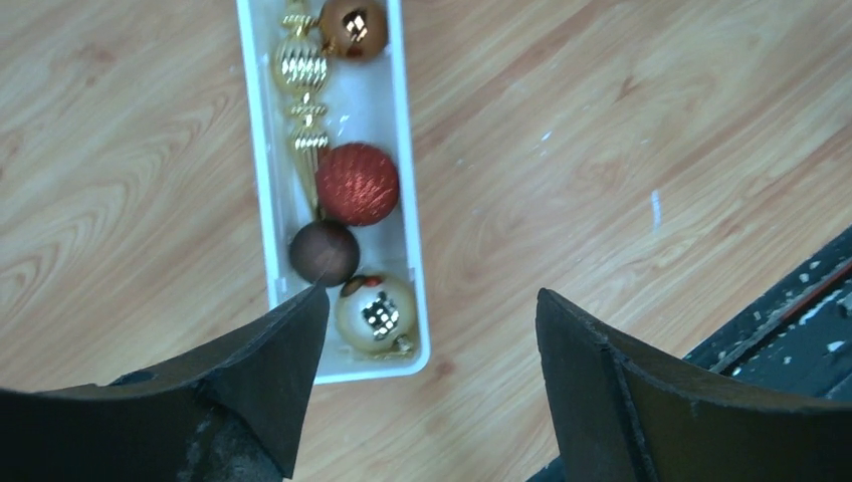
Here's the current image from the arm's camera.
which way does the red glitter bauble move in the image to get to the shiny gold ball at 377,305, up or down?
down
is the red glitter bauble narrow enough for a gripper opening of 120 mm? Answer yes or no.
yes
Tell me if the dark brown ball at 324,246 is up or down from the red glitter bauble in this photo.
down
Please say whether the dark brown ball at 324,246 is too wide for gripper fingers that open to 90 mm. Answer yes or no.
no
